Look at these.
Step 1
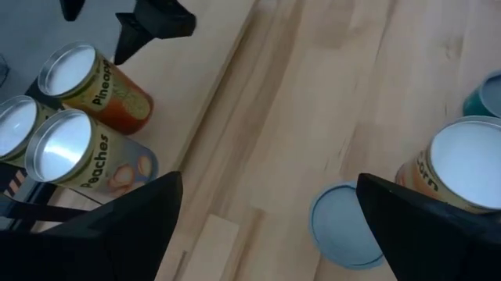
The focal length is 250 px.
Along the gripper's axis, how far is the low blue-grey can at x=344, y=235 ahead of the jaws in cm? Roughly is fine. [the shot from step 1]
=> 6 cm or so.
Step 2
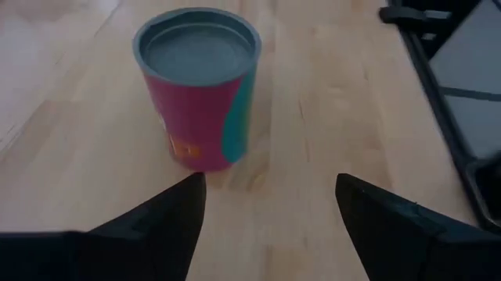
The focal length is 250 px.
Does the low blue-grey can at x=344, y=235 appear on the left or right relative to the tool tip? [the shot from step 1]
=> Pretty sure it's right.
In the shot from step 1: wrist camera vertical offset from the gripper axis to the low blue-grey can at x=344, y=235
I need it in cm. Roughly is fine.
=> 8 cm down.
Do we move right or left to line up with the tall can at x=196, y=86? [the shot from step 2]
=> Left.
